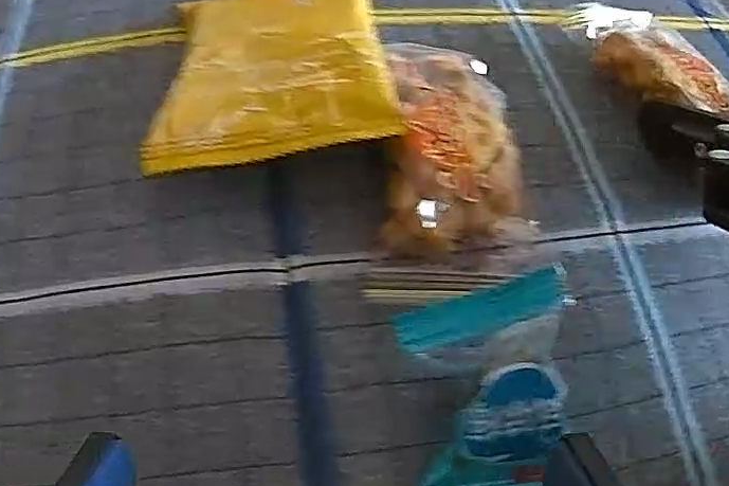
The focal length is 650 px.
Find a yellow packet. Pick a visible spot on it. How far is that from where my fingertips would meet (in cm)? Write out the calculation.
Where the fingertips would meet: pixel (337, 439), depth ≈ 13.1 cm
Yellow packet: pixel (286, 68), depth ≈ 18.2 cm
Ahead = object depth - fingertip depth = 18.2 - 13.1 = 5.1 cm
Right of the fingertips ≈ -1.5 cm
Down from the fingertips ≈ -9.3 cm
Total distance = √(ahead² + right² + down²) = √(5.1² + (-1.5)² + (-9.3)²) = 10.7 cm
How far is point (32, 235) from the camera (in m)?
0.182
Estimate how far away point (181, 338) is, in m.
0.168
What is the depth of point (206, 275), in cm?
17.7
